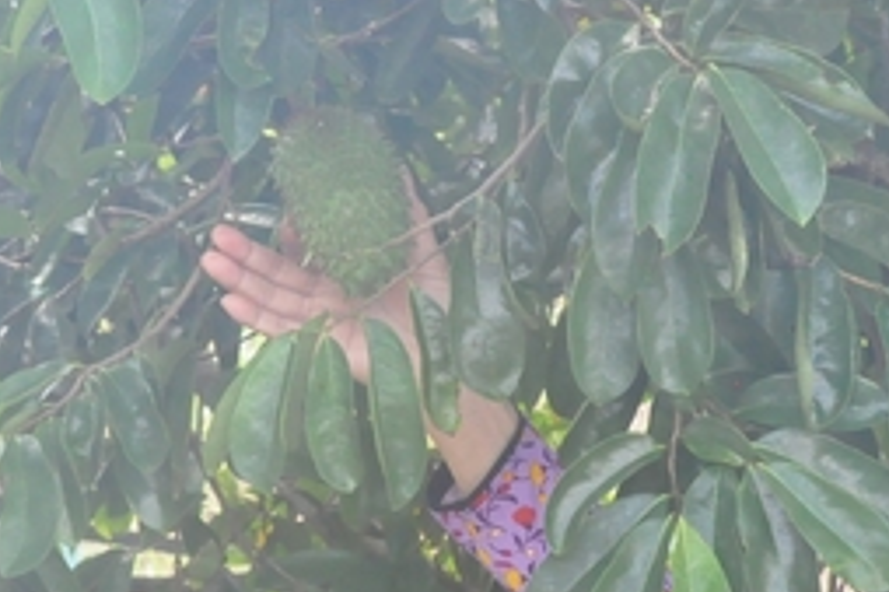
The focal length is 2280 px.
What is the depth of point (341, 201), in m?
1.36
